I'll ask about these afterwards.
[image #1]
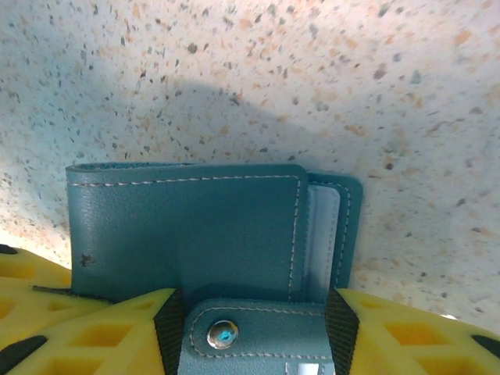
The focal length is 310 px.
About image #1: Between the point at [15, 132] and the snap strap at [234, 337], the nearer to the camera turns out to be the snap strap at [234, 337].
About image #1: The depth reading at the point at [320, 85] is ninety-four millimetres.
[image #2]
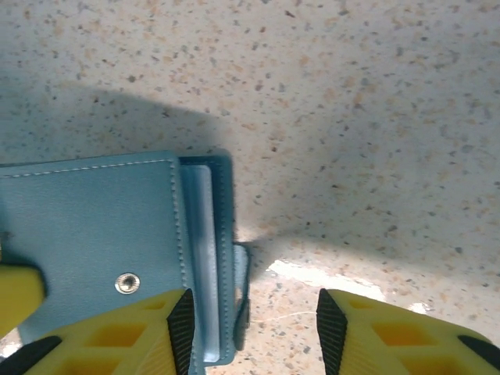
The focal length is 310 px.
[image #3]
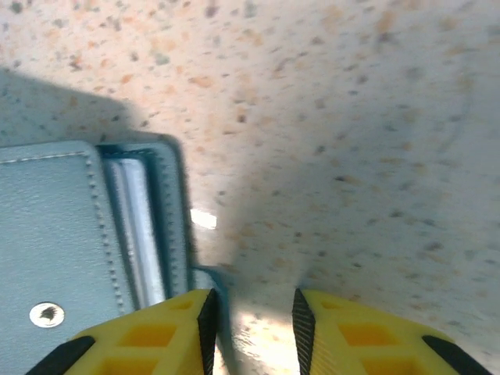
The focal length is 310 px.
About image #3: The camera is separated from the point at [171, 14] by seventy-eight millimetres.
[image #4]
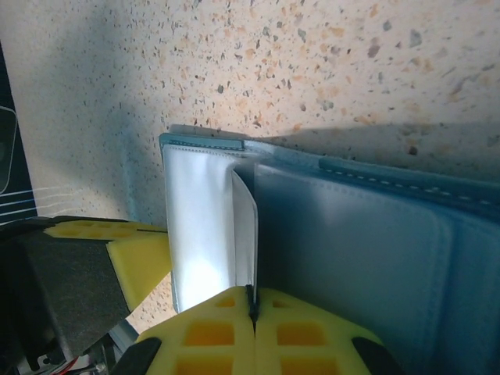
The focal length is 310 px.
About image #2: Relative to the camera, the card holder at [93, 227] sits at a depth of one hundred eighteen millimetres.
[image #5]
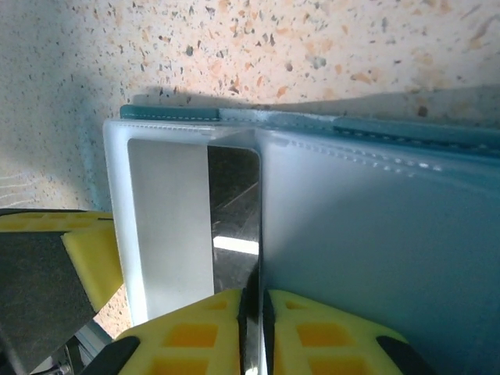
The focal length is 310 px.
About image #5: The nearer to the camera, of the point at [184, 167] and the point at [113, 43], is the point at [184, 167].
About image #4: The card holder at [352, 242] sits eighty-six millimetres from the camera.
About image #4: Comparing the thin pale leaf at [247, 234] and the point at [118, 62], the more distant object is the point at [118, 62].
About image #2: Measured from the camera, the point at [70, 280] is one hundred nineteen millimetres away.
